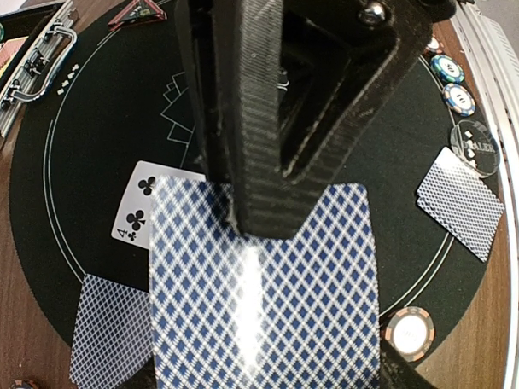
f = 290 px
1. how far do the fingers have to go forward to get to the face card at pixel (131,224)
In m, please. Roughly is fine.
It's 0.10m.
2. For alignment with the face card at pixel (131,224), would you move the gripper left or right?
Left.
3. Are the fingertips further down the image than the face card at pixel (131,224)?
Yes.
